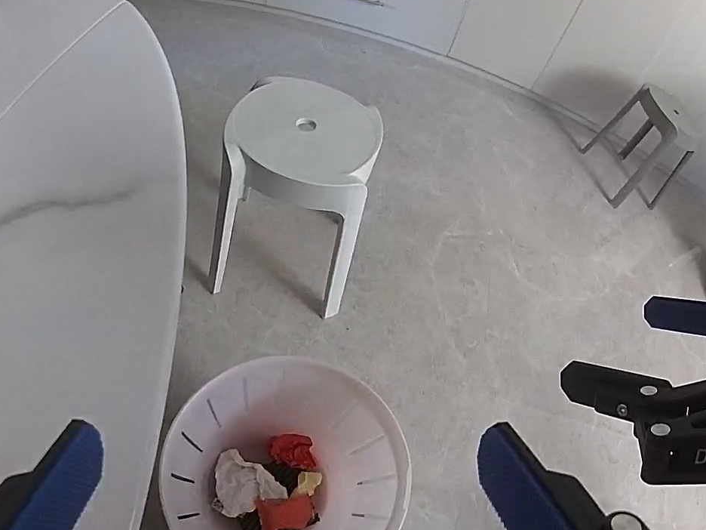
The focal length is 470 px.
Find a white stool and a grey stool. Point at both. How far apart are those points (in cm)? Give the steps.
White stool: at (302, 145), depth: about 74.6 cm
Grey stool: at (642, 137), depth: about 145.2 cm
Gap across the image: about 153.5 cm
Depth gap = 145.2 - 74.6 = 70.6 cm
Distance = sqrt(gap across the image^2 + depth gap^2) = sqrt(153.5^2 + 70.6^2) = 169.0 cm
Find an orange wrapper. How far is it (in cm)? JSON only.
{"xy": [285, 515], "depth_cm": 59.6}
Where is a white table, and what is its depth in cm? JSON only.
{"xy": [12, 303], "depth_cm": 24.0}
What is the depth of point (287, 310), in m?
1.08
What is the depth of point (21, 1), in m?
0.40
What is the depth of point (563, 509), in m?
0.07
